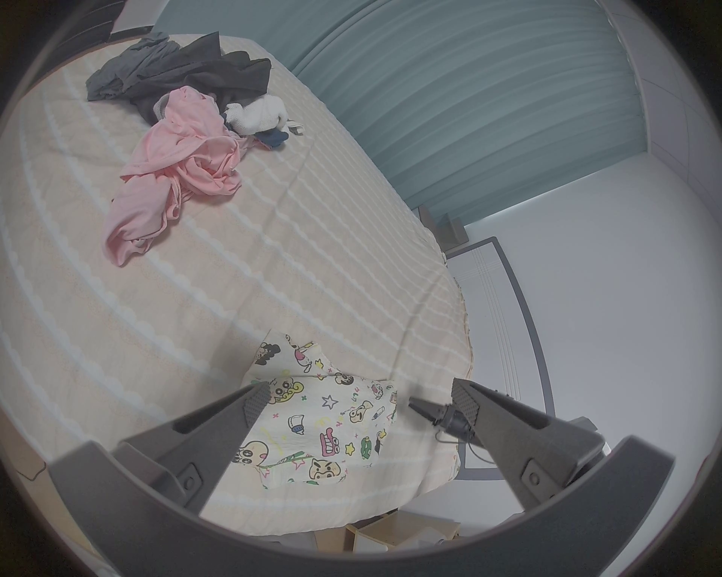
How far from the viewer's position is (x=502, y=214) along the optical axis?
1.35 metres

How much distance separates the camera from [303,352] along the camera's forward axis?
299 mm

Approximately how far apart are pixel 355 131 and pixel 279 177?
1.09m

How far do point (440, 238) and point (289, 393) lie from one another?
1649 millimetres

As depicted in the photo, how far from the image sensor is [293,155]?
0.46 metres

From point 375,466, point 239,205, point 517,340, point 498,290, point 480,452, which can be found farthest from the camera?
point 498,290

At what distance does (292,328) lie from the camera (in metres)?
0.32

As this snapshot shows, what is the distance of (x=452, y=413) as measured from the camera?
34.8 cm

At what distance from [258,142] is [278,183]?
12.5 centimetres

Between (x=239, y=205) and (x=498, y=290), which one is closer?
(x=239, y=205)

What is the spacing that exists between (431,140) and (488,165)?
0.48m

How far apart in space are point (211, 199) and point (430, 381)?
2.476 feet

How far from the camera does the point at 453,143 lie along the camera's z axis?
1061mm

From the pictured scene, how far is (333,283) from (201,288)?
0.870 feet

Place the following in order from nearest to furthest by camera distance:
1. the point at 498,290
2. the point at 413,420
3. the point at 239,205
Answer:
1. the point at 239,205
2. the point at 413,420
3. the point at 498,290

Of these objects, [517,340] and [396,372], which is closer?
[396,372]

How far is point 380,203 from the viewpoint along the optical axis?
0.85 m

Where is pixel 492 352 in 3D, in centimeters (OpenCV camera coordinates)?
(70.3, 33.9, 88.7)

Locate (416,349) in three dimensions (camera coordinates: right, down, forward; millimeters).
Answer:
(185, 204, 621)

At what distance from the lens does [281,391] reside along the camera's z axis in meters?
0.22

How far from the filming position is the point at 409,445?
17.19 inches

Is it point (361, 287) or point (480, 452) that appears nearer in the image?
point (361, 287)

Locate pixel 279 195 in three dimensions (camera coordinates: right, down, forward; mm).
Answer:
(-177, -206, 385)
